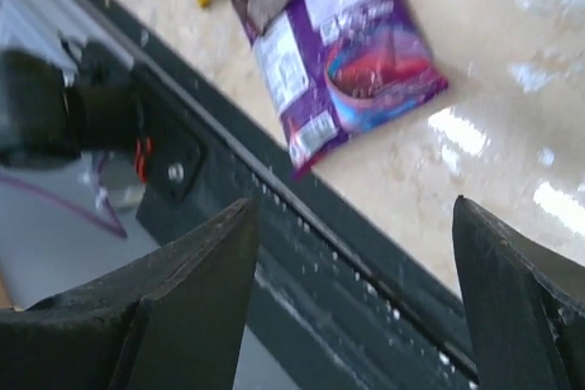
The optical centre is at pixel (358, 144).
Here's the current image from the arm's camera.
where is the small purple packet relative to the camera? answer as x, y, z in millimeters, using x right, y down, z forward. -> [-9, -53, 316]
